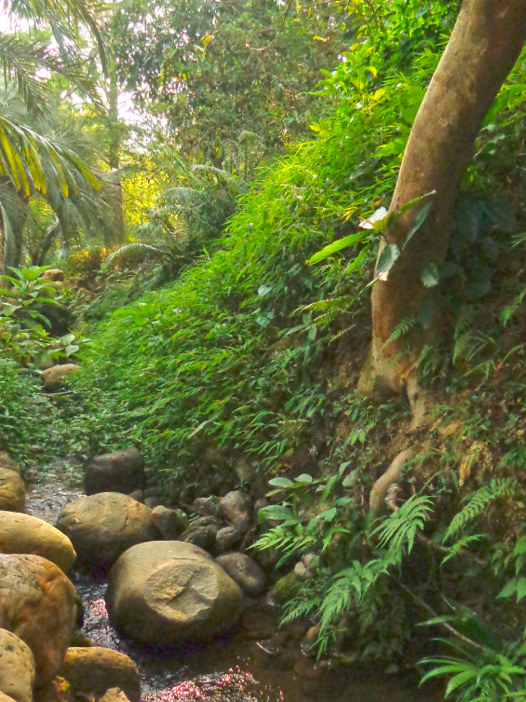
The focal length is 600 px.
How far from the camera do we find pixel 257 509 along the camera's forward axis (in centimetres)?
482

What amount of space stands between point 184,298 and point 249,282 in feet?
4.32

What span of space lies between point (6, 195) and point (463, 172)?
11354mm

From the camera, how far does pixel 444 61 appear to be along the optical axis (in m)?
3.66

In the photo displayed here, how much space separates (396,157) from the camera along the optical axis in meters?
4.69

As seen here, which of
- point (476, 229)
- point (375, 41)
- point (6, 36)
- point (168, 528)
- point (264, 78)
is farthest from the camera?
point (264, 78)

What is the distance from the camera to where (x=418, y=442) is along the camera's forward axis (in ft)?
12.5

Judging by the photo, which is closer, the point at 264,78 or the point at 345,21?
the point at 345,21

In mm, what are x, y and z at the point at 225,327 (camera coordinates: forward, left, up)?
(6073, 369, 226)

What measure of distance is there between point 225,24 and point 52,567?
35.8 feet

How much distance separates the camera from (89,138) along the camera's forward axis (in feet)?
44.3

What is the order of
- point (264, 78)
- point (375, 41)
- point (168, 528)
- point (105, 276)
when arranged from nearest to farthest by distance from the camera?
point (168, 528) → point (375, 41) → point (264, 78) → point (105, 276)

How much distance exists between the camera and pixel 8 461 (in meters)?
5.85

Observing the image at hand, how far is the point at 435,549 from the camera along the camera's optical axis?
11.2 feet

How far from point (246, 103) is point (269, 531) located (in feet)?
30.7

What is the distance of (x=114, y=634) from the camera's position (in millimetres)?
3961

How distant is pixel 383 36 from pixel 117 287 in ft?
24.4

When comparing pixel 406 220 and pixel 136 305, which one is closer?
pixel 406 220

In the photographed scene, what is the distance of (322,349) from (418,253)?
50.1 inches

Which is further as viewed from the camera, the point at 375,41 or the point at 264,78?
the point at 264,78

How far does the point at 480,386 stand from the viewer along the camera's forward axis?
351 centimetres

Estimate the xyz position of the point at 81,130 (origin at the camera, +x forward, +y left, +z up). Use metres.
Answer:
(14.05, 4.07, 4.94)

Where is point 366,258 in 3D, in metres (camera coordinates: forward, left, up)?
(4.42, -0.76, 0.67)
